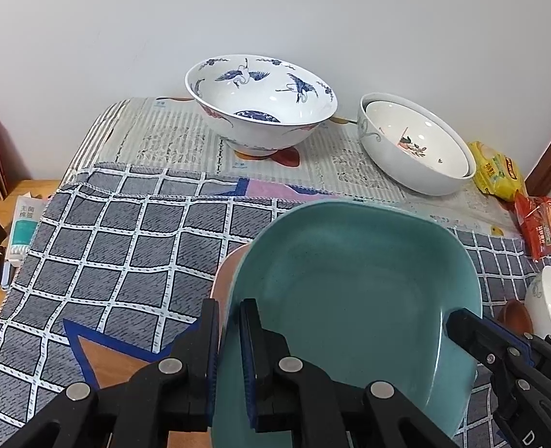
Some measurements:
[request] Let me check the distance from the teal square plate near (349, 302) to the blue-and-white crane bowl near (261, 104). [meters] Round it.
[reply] 0.33m
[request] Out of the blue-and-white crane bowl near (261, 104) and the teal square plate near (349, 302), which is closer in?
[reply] the teal square plate
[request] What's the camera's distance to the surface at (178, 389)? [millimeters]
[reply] 68mm
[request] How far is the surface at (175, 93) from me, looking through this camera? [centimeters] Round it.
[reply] 41cm
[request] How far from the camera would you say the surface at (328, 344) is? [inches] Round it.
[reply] 5in
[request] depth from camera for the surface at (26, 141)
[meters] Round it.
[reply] 0.42m
